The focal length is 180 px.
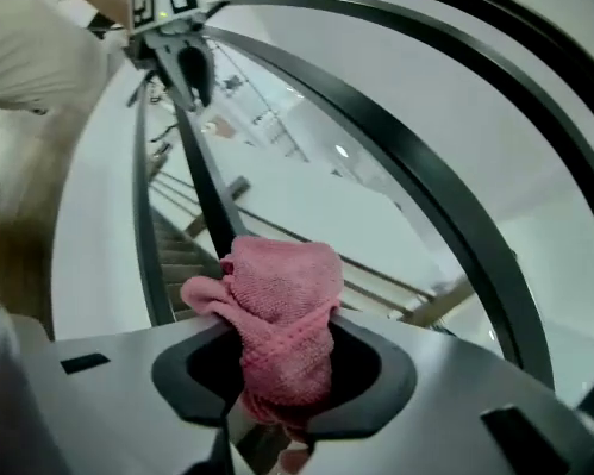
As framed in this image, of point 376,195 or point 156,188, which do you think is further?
point 156,188

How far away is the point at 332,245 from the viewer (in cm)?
168.7

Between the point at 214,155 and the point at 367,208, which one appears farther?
the point at 214,155

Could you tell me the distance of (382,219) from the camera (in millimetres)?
1565

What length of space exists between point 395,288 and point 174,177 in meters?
3.793

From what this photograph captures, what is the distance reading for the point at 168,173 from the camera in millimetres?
2971

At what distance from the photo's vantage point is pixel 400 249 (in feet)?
4.835

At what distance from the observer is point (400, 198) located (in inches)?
239.02

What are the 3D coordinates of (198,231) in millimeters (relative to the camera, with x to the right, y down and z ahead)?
(-1415, -62, 2365)

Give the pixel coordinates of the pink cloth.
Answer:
(283,316)

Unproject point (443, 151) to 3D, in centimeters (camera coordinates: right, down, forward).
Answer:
(362.0, -196.2, 343.6)

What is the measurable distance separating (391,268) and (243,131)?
583.3 cm

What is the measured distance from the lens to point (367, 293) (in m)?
1.494

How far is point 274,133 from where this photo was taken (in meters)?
6.296

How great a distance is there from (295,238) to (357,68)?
16.281 feet

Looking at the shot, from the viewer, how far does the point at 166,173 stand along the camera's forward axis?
9.868 ft

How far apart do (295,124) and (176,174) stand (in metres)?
5.317

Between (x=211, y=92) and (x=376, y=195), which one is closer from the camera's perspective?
(x=211, y=92)
